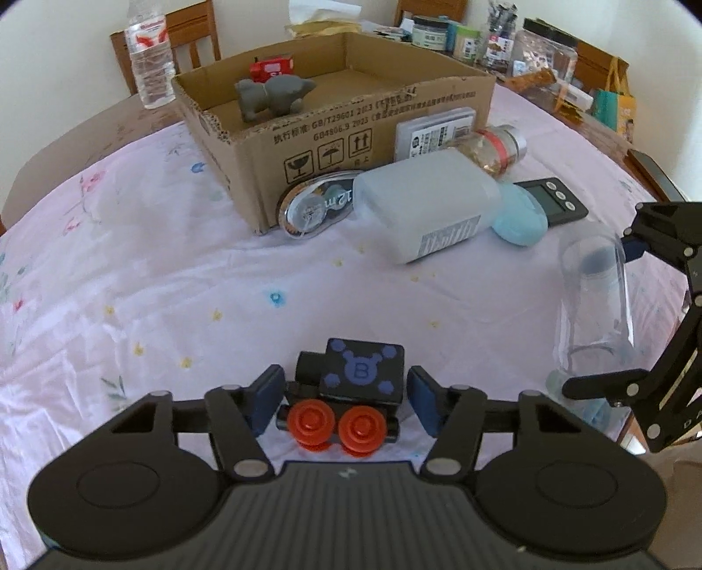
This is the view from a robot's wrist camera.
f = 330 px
Depth check: is the spot at (506, 371) in front of the red toy at (273, 67) from the camera's point of view? Yes or no?
=> Yes
how far is the black toy train at (351, 390) from the red toy at (273, 67) in real life
=> It's about 35.4 cm.
distance from camera to the cardboard box at (343, 132)?
=> Around 19.0 cm.
Is it the grey toy animal at (273, 96) or the tape dispenser at (316, 204) that's farther from the camera?
=> the grey toy animal
At what distance from the camera does the black toy train at (351, 390) appear?
=> 12.9 cm.
